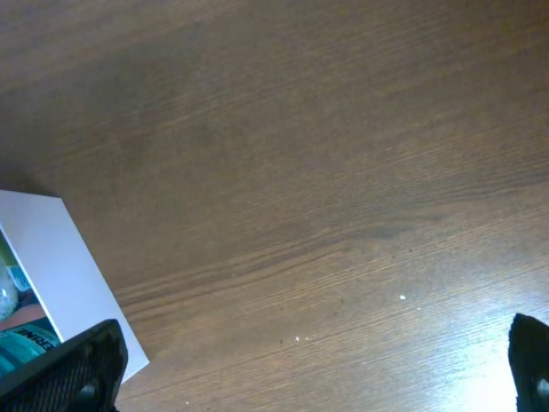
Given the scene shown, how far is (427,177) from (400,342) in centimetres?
16.1

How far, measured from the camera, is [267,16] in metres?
0.383

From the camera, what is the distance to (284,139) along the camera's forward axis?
1.220 ft

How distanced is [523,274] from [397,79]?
0.225 m

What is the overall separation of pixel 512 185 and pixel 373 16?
0.720 feet

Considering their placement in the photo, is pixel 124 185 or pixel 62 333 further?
pixel 124 185

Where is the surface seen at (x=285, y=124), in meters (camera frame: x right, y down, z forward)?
(0.012, -0.082, 0.373)

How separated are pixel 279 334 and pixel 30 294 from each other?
0.210 m

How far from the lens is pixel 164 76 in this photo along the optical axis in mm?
391

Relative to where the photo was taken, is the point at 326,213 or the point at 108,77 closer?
the point at 326,213

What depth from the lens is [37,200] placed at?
0.358 meters

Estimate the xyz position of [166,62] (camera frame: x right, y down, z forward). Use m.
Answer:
(-0.111, -0.149, 0.392)

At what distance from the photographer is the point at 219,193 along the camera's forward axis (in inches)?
14.79

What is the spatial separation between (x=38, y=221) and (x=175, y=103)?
16.6 centimetres

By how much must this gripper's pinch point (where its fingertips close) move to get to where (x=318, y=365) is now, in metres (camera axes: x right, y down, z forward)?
(0.035, 0.118, 0.258)

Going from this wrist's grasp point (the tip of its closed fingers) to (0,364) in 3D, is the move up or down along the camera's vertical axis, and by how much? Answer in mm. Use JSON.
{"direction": "down", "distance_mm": 71}

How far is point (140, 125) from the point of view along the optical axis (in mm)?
391

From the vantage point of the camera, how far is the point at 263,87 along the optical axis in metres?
0.378

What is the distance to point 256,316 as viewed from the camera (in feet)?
1.190

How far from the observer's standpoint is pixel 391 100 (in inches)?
14.25

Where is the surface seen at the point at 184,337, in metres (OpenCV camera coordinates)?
(-0.087, 0.128, 0.370)

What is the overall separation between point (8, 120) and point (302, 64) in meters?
0.313

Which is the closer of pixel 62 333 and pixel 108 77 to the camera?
pixel 62 333

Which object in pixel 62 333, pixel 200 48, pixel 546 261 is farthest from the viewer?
pixel 200 48

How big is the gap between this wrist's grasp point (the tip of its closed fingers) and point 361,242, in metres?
0.272

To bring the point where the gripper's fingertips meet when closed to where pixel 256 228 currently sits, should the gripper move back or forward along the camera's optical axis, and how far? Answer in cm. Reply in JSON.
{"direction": "forward", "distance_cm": 27.4}

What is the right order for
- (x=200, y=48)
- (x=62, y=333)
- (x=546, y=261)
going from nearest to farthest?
(x=62, y=333) → (x=546, y=261) → (x=200, y=48)
